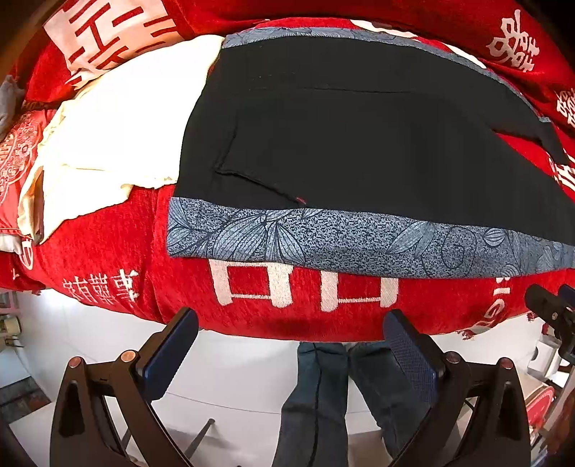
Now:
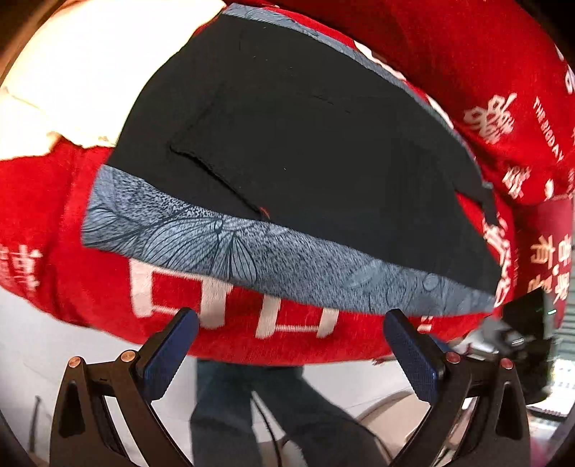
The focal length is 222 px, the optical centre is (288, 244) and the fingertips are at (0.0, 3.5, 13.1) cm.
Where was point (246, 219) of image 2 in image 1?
[285, 210]
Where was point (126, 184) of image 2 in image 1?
[191, 206]
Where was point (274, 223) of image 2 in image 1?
[309, 207]
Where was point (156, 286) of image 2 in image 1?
[232, 277]
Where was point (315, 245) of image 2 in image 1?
[348, 217]
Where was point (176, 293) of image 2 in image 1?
[249, 280]
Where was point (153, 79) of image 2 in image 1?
[189, 123]
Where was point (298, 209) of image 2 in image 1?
[327, 191]
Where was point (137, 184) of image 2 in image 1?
[199, 204]
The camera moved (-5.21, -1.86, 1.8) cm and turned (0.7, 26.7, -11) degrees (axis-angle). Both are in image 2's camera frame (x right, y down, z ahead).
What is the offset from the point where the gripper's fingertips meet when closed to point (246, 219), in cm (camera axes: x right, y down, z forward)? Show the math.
Match in image 1: (285, 210)
Lens distortion: small
Without the rotation = (285, 210) rotated by (-0.7, -26.7, 11) degrees = (181, 198)
Parallax in x = 181 − 246 = -65 px
Pixels from centre = 181 − 288 = -107 px
Depth = (focal length × move right − pixels from centre × move ahead) ÷ parallax = (222 × (-5.21) − (-107) × 1.8) ÷ (-65) = (-1156.62 − (-192.6)) ÷ (-65) = -964.02 ÷ (-65) = 14.8 cm
Right of the camera = (x − centre x) × depth ÷ focal length = (246 − 288) × 14.8 ÷ 222 = -2.8 cm
Down from the camera = (y − centre y) × depth ÷ focal length = (219 − 244) × 14.8 ÷ 222 = -1.7 cm
Offset = (right, down, depth) − fingertips = (-2.8, -1.7, 14.8) − (0.0, 3.5, 13.1) = (-2.8, -5.2, 1.7) cm
Between the fingers? no
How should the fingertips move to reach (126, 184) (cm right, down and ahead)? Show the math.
Match in image 1: (191, 206)
Lens distortion: too large to triangulate
Depth ≈ 11.8 cm
Right of the camera ≈ -11.1 cm
Down from the camera ≈ -4.1 cm
Offset = (right, down, depth) − fingertips = (-11.1, -4.1, 11.8) − (0.0, 3.5, 13.1) = (-11.1, -7.6, -1.3) cm
Between the fingers? no
